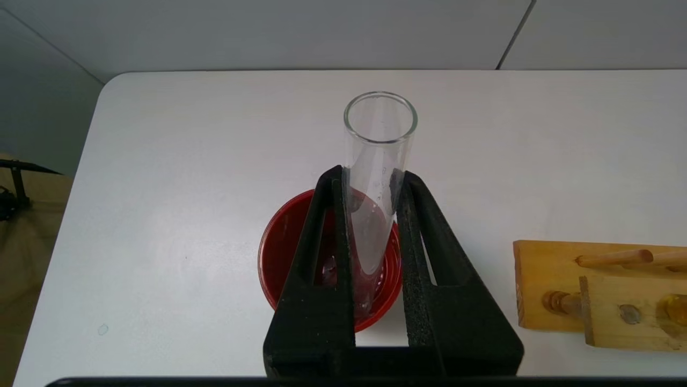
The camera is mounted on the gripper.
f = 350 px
### What's the depth to point (112, 246) (mm)? Return JSON.
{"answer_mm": 306}

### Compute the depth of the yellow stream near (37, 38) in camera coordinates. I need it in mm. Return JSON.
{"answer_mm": null}

